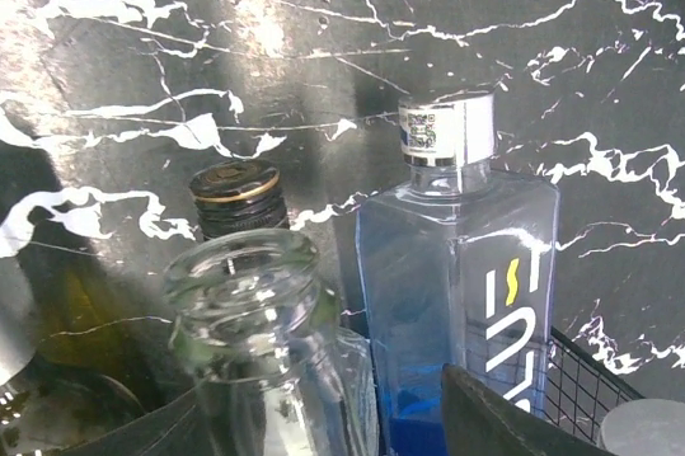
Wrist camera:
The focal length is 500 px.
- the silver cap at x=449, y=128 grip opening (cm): 3.2
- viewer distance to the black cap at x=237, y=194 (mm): 150
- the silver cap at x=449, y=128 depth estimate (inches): 6.4
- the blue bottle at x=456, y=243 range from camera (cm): 16.8
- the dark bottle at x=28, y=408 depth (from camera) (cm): 17.6
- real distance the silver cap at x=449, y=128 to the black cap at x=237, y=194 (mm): 72
